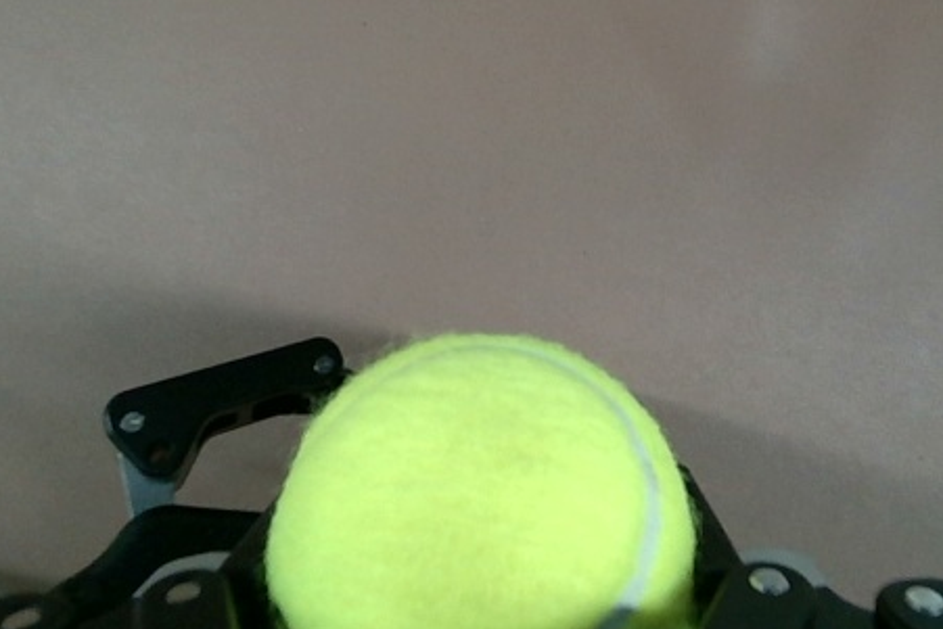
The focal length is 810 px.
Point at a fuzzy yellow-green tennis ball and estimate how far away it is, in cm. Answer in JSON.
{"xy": [486, 533], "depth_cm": 11.1}
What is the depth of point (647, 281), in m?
0.39
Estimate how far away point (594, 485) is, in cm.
11.7
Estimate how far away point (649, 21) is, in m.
0.41
